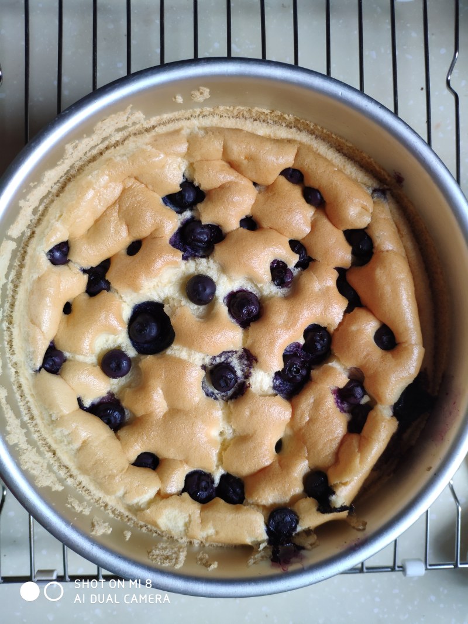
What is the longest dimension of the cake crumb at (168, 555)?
0.015 m
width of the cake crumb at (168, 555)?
0.009 m
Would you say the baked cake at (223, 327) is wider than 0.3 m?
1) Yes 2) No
2)
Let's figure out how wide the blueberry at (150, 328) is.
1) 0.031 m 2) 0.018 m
2)
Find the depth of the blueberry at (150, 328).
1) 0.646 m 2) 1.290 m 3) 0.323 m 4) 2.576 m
3)
